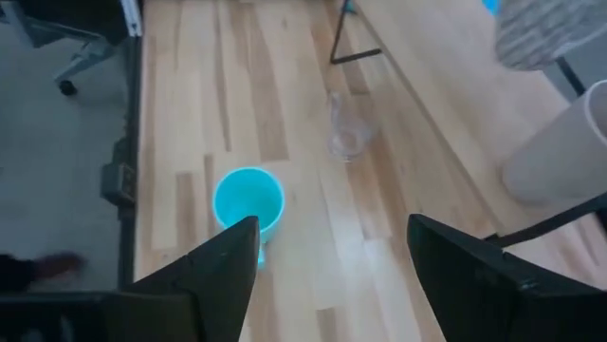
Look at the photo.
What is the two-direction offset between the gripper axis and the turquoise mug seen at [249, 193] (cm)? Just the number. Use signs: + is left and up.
(8.5, -11.7)
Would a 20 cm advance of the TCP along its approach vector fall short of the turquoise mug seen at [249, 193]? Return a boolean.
True
